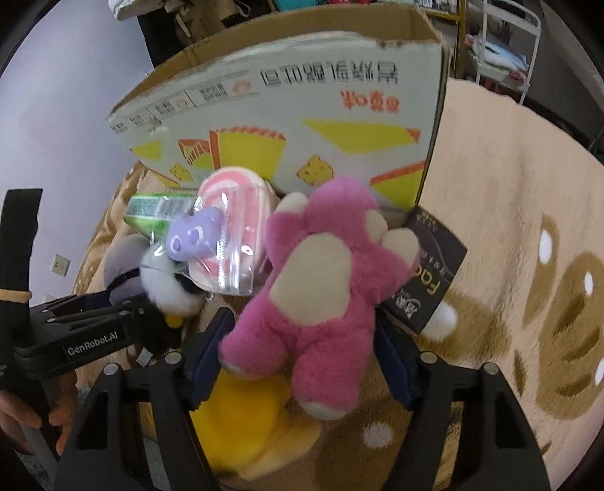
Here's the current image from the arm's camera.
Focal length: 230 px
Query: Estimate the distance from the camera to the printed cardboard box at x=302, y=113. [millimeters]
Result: 97
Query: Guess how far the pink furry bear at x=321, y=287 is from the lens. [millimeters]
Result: 93
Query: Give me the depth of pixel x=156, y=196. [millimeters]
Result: 145
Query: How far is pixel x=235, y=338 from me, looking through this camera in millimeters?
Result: 88
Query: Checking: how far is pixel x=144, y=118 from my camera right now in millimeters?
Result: 116
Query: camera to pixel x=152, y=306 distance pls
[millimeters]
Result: 143
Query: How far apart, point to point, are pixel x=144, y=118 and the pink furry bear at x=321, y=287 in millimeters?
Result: 161
